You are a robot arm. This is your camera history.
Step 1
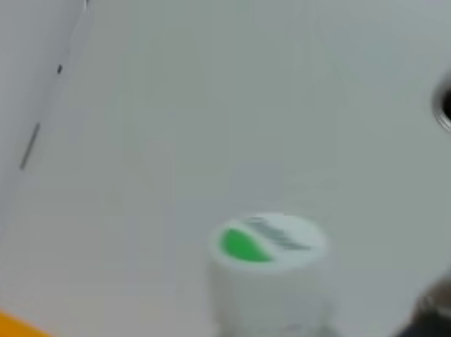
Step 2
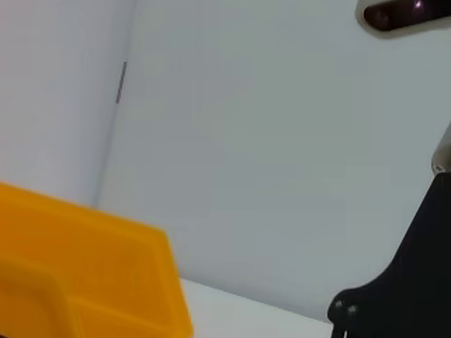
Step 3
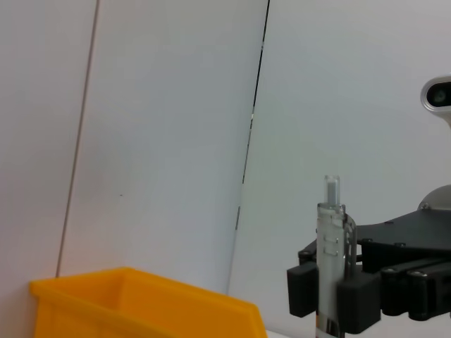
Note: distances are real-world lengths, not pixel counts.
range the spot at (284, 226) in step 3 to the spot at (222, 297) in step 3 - 32.0cm
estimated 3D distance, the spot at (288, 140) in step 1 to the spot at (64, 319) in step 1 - 24.9cm
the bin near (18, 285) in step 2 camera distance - 44.9cm
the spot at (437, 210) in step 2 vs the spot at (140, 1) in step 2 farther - the spot at (140, 1) in step 2
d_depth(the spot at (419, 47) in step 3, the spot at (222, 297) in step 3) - 22.1cm
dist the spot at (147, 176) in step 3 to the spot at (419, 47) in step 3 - 48.0cm
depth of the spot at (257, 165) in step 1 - 87.0cm
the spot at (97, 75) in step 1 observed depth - 89.4cm
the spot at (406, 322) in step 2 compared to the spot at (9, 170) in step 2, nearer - the spot at (406, 322) in step 2
